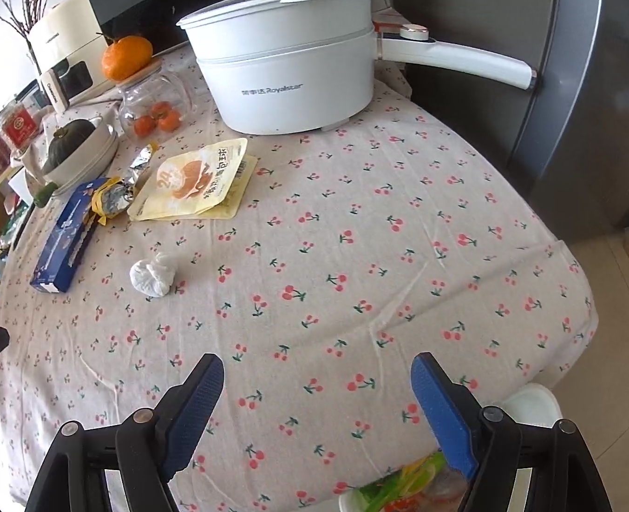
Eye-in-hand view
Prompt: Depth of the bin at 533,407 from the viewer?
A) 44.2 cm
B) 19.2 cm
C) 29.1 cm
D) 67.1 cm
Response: B

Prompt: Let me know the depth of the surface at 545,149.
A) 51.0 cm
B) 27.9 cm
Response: B

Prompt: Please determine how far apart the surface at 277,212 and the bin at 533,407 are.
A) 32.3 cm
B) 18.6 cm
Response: A

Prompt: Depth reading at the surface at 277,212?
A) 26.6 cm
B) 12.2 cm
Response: A

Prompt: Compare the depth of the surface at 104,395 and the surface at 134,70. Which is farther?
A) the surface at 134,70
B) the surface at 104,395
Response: A

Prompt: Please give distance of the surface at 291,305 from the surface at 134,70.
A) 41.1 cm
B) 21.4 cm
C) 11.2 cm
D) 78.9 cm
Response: A

